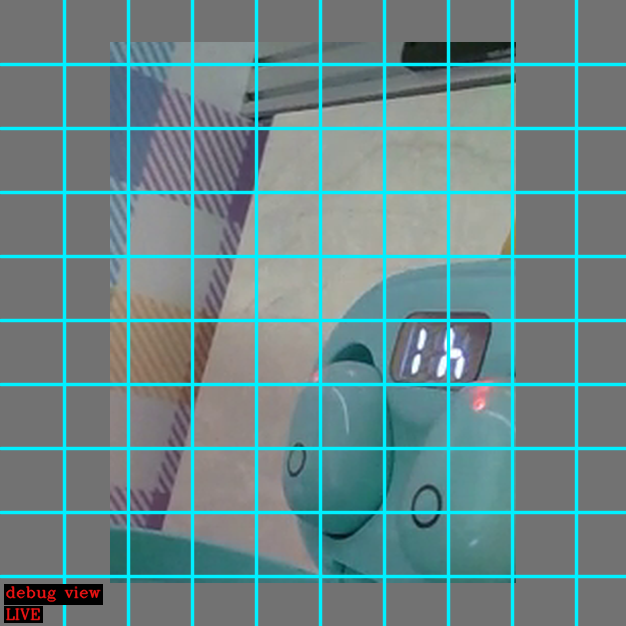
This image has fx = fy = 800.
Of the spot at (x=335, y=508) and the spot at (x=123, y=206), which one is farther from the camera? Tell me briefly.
The spot at (x=123, y=206) is more distant.
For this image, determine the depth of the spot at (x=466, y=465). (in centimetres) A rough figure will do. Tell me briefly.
I'd say 7cm.
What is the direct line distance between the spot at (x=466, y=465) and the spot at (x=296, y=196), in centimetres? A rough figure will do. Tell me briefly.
My estimate is 59cm.
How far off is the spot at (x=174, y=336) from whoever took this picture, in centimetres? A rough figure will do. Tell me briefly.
It's 74cm away.
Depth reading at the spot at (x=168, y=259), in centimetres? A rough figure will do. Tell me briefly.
Close to 73cm.
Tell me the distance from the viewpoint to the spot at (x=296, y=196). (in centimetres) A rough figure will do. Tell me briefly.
About 65cm from the camera.
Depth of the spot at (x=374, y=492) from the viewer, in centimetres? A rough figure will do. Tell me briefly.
I'd say 9cm.
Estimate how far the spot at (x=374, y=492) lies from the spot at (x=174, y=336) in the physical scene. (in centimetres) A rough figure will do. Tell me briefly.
Approximately 67cm.
